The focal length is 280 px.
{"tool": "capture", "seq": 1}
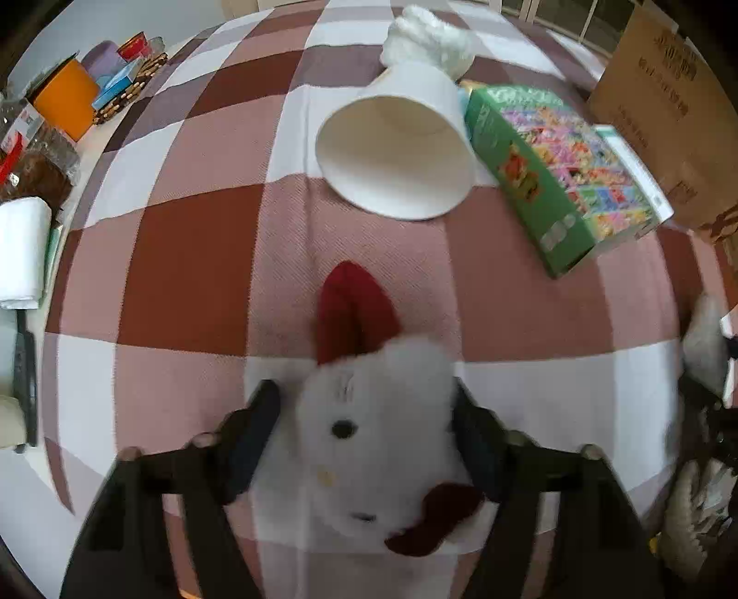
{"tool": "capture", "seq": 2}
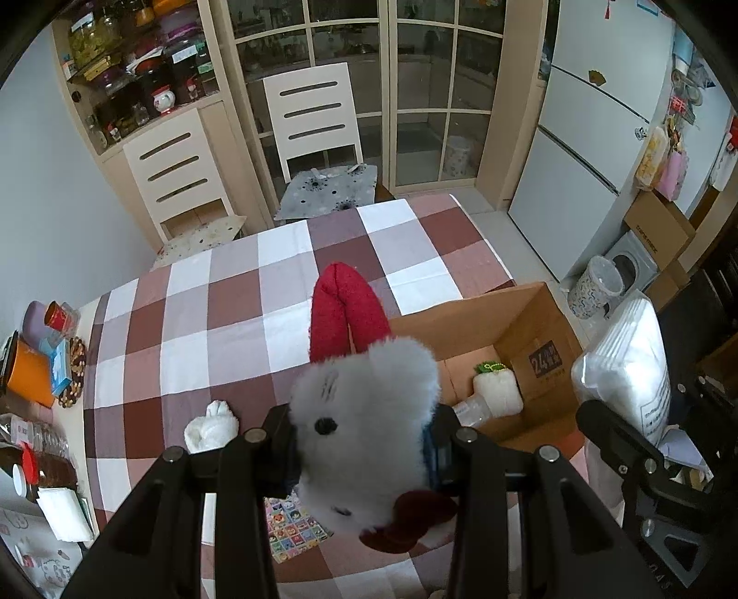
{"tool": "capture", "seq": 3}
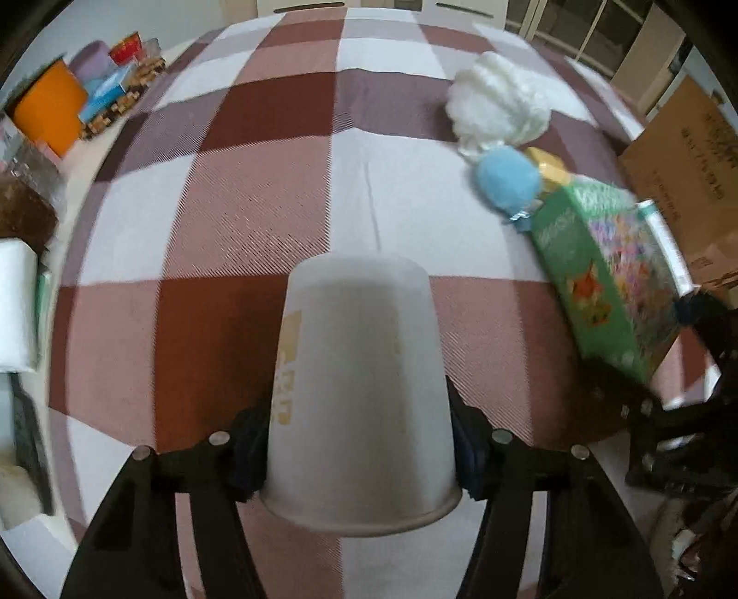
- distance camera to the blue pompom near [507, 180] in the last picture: 15.3 cm
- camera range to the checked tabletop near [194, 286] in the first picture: 13.4 cm
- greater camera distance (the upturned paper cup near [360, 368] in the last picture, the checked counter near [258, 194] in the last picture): the checked counter
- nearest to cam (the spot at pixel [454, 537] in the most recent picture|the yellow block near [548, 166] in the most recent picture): the spot at pixel [454, 537] in the most recent picture
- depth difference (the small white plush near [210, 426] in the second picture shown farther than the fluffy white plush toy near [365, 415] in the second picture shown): 17.5 cm
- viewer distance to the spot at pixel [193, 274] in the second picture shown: 40.9 cm
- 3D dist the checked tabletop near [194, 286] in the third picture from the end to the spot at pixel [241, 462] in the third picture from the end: 10.4 cm
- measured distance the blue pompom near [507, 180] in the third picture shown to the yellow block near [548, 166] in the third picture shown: 4.9 cm
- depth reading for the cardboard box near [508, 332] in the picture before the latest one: 31.4 cm
